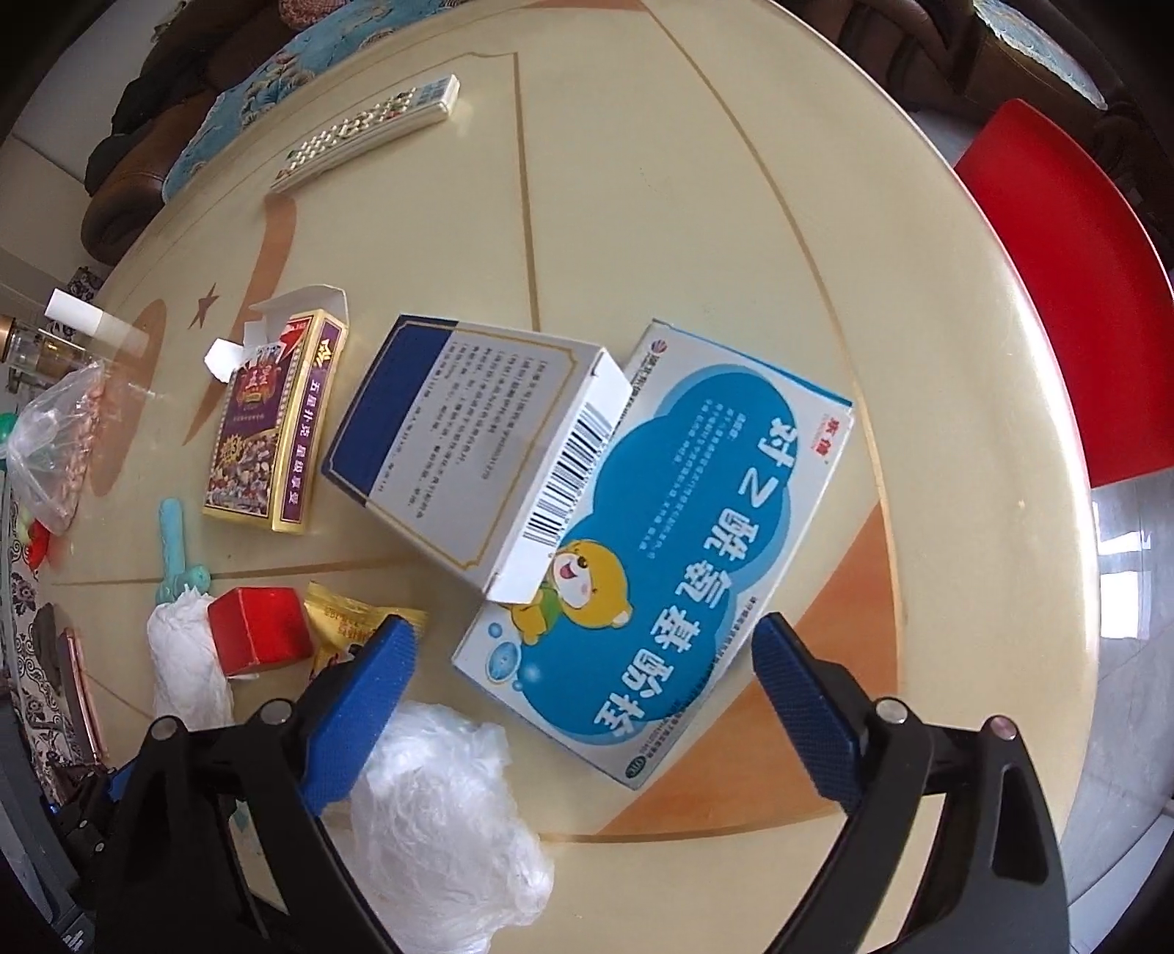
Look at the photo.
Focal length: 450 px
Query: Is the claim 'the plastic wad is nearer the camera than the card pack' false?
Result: No.
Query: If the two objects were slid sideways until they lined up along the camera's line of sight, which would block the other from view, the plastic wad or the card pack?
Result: The plastic wad.
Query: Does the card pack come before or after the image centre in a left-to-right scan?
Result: Before.
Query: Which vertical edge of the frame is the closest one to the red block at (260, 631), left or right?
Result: Left.
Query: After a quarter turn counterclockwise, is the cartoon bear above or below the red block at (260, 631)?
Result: Above.
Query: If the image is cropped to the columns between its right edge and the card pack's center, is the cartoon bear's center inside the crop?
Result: Yes.
